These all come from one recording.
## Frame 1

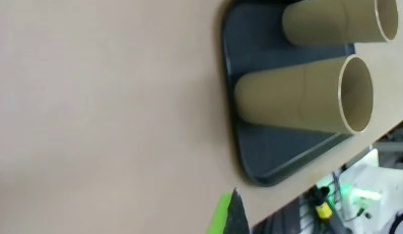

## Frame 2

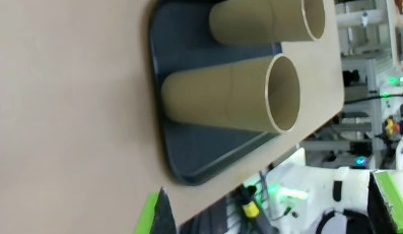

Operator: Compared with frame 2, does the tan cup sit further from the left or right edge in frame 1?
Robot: left
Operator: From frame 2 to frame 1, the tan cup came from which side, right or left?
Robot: left
